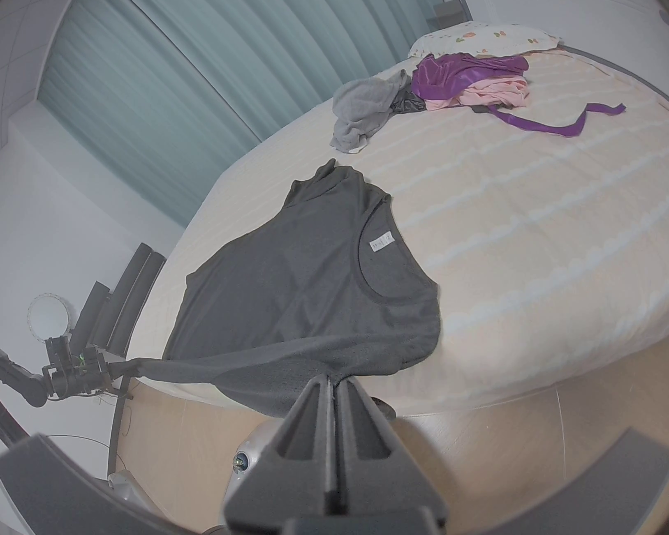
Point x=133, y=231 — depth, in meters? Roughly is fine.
1.77 meters
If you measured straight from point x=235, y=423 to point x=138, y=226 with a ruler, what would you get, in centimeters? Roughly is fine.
239 centimeters
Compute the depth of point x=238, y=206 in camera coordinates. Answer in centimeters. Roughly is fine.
71 centimeters
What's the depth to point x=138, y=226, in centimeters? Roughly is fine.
183 centimeters
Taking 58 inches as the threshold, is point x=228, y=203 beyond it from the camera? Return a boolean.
false
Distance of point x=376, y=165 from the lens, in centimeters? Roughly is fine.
40 centimeters
